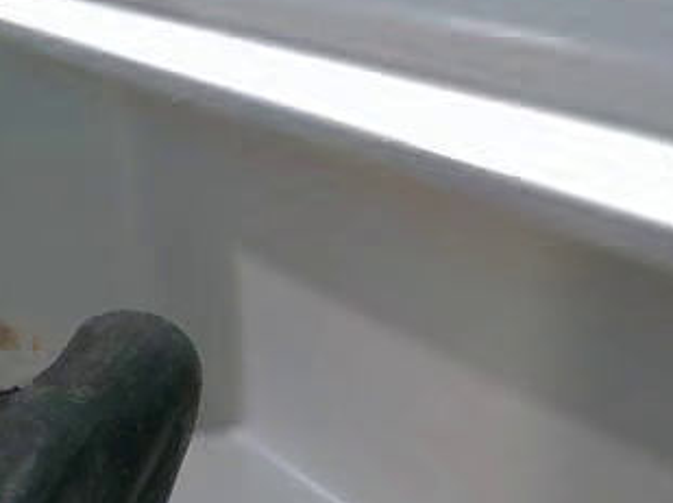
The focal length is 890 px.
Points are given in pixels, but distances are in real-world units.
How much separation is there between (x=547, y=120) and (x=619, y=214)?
45 mm

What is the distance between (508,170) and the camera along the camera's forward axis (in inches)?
6.43

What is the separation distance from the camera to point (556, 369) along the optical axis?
233 mm

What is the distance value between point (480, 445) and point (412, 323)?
44 millimetres

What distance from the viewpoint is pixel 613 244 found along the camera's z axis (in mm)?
151

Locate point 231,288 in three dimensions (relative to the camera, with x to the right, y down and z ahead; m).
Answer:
(-0.043, 0.016, 0.366)

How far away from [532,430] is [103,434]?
0.632ft

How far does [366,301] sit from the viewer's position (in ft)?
0.966

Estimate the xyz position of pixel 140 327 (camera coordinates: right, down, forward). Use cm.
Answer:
(-2.1, 0.9, 9.7)

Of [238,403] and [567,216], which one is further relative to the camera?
[238,403]

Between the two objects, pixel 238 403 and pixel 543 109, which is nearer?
pixel 543 109

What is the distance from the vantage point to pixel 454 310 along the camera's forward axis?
0.260 meters

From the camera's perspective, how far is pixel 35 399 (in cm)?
7.7

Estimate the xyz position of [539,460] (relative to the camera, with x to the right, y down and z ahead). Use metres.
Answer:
(0.060, 0.062, 0.250)

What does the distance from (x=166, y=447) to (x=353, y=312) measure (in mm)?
214

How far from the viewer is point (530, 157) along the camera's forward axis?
16.8 centimetres

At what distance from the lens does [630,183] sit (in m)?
0.154

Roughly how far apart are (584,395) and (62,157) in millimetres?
262

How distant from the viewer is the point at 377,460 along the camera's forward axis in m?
0.315

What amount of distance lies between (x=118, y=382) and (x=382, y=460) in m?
0.240
